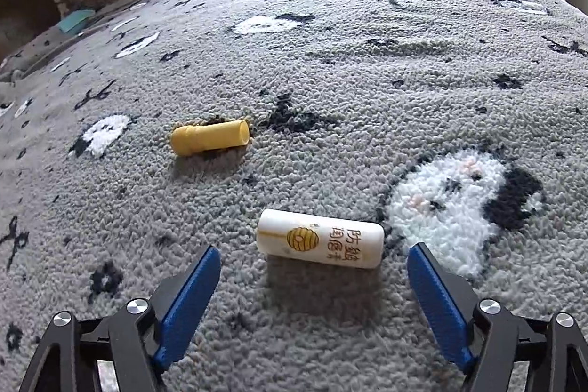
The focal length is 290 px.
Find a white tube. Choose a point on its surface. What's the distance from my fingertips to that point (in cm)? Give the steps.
Where the fingertips would meet: at (313, 254), depth ≈ 12.9 cm
White tube: at (319, 244), depth ≈ 11.5 cm
Ahead = object depth - fingertip depth = 11.5 - 12.9 = -1.4 cm
Right of the fingertips ≈ 0.2 cm
Down from the fingertips ≈ -0.8 cm
Distance = √(ahead² + right² + down²) = √((-1.4)² + 0.2² + (-0.8)²) = 1.6 cm
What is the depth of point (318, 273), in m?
0.124
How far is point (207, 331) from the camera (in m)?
0.111
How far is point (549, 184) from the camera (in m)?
0.129
